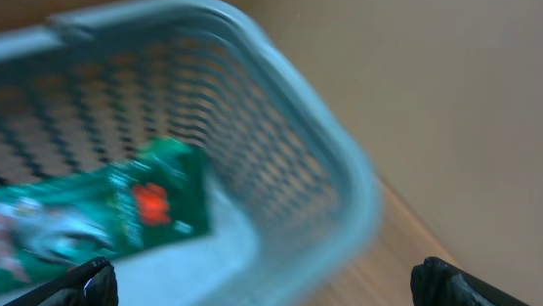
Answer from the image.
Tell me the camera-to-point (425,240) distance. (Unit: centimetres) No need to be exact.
60 centimeters

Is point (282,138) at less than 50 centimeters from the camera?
Yes

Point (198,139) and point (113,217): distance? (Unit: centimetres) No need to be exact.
17 centimeters

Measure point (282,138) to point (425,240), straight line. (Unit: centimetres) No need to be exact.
42 centimeters

